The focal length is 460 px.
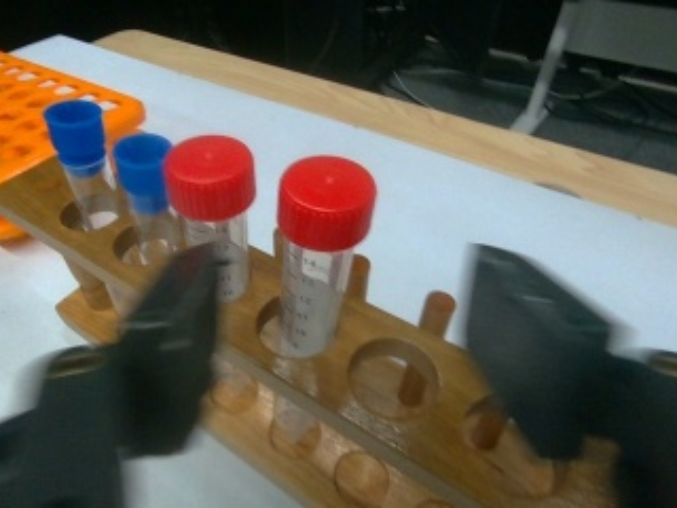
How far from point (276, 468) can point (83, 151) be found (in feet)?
0.416

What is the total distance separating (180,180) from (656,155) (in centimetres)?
174.8

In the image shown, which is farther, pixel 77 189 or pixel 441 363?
pixel 77 189

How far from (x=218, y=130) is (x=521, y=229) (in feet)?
0.769

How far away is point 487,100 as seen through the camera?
1749 mm

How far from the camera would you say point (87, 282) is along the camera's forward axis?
0.200 meters

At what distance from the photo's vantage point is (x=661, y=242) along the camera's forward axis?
283 mm

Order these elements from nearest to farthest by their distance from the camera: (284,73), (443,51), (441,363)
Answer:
1. (441,363)
2. (284,73)
3. (443,51)

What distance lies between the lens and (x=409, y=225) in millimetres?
287

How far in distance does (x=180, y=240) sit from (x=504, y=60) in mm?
2159

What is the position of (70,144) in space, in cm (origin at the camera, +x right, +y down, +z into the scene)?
(-7.8, -3.2, 12.8)

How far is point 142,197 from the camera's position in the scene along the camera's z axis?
0.126m

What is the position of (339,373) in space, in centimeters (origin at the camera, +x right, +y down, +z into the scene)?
(0.0, 3.0, 11.7)

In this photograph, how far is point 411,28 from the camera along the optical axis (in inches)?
73.73

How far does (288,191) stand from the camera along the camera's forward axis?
9.3 cm

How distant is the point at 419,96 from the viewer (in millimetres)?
1759

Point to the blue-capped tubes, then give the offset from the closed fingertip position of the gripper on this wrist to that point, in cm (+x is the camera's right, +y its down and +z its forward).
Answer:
(144, 176), offset (-5.1, -2.7, 0.7)

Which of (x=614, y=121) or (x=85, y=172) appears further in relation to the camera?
(x=614, y=121)
